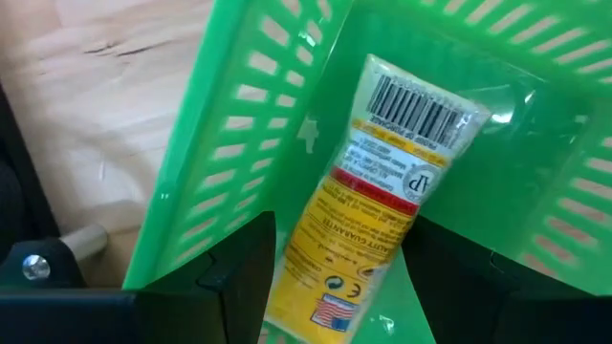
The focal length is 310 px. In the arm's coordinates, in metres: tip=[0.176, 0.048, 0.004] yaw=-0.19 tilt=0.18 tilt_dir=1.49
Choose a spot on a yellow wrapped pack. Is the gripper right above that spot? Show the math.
Yellow wrapped pack: at (383, 182)
Going straight down, the gripper lands at: (336, 228)
Error right in the image ≈ 0.011 m
Error up in the image ≈ 0.021 m
Image right, in the arm's axes = (cos(yaw), sin(yaw)) = (cos(-0.19), sin(-0.19)) = (0.982, -0.189)
Image up, in the arm's axes = (-sin(yaw), cos(yaw)) = (0.189, 0.982)
Move = error right · image right + error up · image up = 0.011 · (0.982, -0.189) + 0.021 · (0.189, 0.982) = (0.015, 0.019) m
New position = tip + move = (0.176, 0.048) + (0.015, 0.019) = (0.191, 0.067) m
Length of the move = √(0.015² + 0.019²) = 0.024 m
Lined up (within 0.02 m)? 0.024 ≥ 0.02, so no
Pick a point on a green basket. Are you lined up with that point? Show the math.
Green basket: at (239, 143)
Going straight down, the gripper lands at: (336, 228)
Error right in the image ≈ -0.026 m
Error up in the image ≈ 0.032 m
Image right, in the arm's axes = (cos(yaw), sin(yaw)) = (cos(-0.19), sin(-0.19)) = (0.982, -0.189)
Image up, in the arm's axes = (-sin(yaw), cos(yaw)) = (0.189, 0.982)
Move = error right · image right + error up · image up = -0.026 · (0.982, -0.189) + 0.032 · (0.189, 0.982) = (-0.019, 0.036) m
New position = tip + move = (0.176, 0.048) + (-0.019, 0.036) = (0.157, 0.084) m
Length of the move = √((-0.019)² + 0.036²) = 0.041 m
Lined up (within 0.02 m)? 0.041 ≥ 0.02, so no
